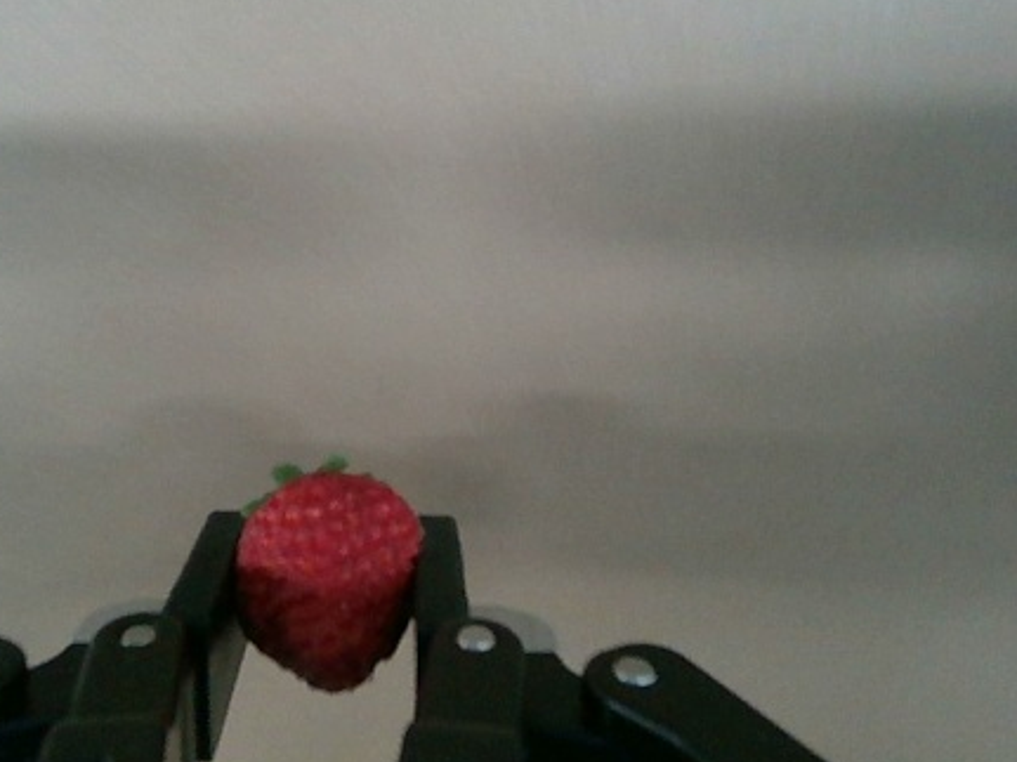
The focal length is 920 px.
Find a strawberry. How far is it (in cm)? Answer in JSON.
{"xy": [329, 548], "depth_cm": 13.4}
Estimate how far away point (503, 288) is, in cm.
19.6
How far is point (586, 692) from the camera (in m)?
0.112
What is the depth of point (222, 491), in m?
0.208
